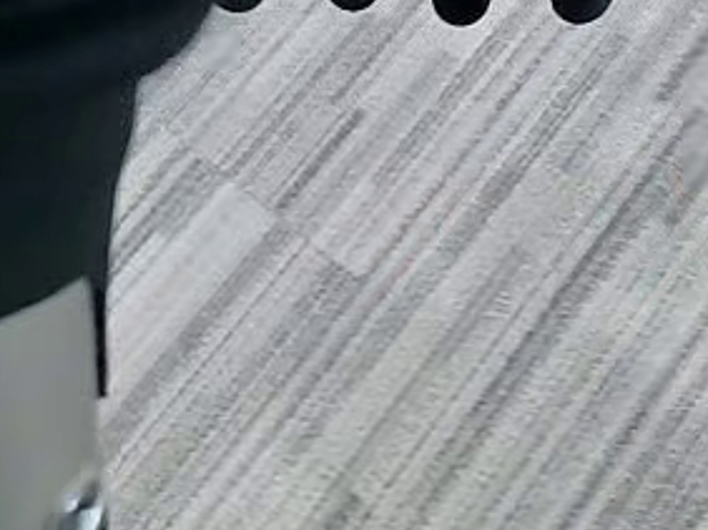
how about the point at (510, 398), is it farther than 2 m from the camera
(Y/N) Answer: N
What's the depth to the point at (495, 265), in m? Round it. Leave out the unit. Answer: 0.69
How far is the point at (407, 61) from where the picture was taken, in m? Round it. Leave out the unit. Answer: 0.77
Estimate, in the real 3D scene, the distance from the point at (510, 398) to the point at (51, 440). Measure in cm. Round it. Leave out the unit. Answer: 62
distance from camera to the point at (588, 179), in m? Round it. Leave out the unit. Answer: 0.69
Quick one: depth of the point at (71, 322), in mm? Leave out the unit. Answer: 62
